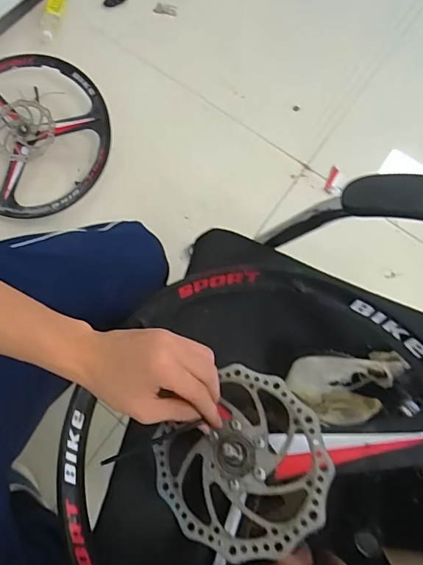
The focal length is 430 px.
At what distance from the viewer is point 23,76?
101.7 centimetres

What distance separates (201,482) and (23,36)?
121.9 centimetres

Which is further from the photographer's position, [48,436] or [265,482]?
[48,436]

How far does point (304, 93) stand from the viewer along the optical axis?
1.286 meters

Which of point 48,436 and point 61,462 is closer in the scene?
point 61,462

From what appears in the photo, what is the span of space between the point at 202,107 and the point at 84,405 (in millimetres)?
927

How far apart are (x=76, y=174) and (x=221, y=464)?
0.852 metres

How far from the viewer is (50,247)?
0.492m

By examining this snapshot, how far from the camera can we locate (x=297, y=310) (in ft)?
1.983

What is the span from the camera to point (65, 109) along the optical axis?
1102mm

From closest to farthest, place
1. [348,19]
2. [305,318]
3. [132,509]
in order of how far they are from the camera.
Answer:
[132,509]
[305,318]
[348,19]

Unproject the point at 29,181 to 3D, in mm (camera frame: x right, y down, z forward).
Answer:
(-494, -275, 1063)

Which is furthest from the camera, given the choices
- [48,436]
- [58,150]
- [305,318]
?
[58,150]

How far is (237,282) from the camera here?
1.788 feet

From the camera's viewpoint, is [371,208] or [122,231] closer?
[371,208]

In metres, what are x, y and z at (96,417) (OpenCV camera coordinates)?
(-0.245, 0.269, 0.889)

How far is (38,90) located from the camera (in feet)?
3.449

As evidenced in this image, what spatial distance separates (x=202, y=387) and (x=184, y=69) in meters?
1.092

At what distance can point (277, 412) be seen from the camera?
1.663 feet

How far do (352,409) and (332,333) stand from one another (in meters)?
0.089

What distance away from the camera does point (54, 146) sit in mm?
1039

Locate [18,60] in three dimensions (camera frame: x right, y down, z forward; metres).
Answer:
(-0.488, -0.563, 0.957)

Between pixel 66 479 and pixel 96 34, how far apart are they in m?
1.182
